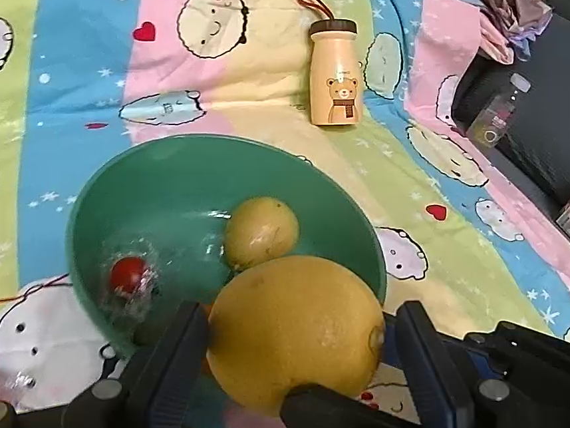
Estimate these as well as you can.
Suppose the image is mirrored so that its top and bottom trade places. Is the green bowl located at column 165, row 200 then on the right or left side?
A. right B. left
B
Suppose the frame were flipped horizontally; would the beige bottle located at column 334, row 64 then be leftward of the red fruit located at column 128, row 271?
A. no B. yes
B
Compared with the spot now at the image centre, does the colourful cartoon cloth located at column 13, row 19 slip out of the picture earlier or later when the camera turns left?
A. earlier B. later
B
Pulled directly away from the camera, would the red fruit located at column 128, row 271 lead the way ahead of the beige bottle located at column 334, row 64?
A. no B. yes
A
